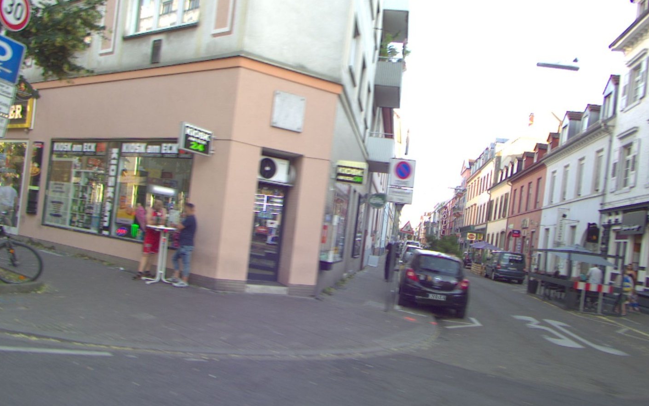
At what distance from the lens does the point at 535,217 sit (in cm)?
3390

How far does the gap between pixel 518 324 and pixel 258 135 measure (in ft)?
24.8

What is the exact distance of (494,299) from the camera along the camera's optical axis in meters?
15.9

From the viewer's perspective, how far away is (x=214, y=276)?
29.5 ft

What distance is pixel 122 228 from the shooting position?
1086 centimetres

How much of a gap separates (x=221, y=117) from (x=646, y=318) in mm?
15852

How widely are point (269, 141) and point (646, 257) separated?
17.0 metres

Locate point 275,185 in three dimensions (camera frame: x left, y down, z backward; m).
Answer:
(1.09, -0.35, -10.22)

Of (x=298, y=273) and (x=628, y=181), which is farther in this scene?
(x=628, y=181)

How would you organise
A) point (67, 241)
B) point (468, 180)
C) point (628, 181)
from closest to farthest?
point (67, 241)
point (628, 181)
point (468, 180)

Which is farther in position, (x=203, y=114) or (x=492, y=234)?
(x=492, y=234)

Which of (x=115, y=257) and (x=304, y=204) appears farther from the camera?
(x=115, y=257)

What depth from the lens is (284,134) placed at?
9497 mm

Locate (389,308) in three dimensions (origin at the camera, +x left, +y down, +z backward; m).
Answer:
(-1.50, 2.31, -10.12)

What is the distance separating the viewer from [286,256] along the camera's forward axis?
994 cm

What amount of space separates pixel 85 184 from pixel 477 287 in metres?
16.2

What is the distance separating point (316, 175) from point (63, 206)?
726cm

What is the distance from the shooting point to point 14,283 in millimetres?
7199

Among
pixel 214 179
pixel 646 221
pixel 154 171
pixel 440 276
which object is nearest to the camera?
pixel 214 179

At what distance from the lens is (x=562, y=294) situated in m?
19.1

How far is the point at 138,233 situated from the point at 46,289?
3230 millimetres

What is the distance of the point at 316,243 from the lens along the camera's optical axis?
982 centimetres

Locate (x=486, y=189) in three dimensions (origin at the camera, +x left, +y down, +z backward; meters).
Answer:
(-20.66, -1.66, -57.38)
